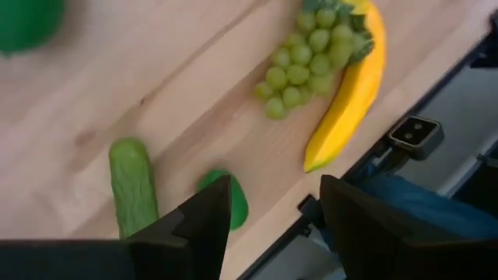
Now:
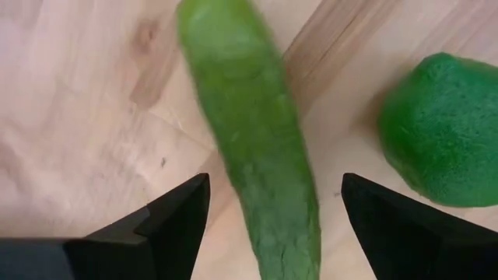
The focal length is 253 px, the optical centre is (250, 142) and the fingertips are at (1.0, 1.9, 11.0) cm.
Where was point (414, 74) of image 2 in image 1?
[209, 175]
